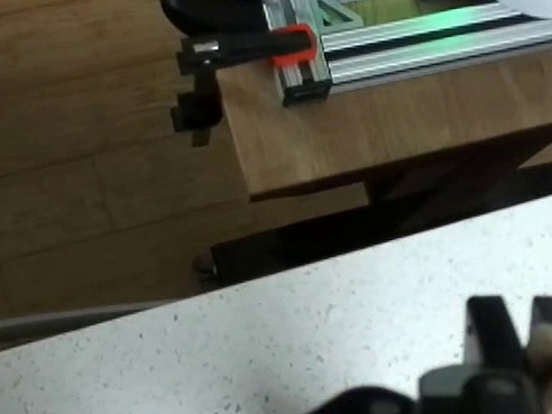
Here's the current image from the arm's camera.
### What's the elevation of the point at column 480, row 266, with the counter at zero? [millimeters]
0 millimetres.

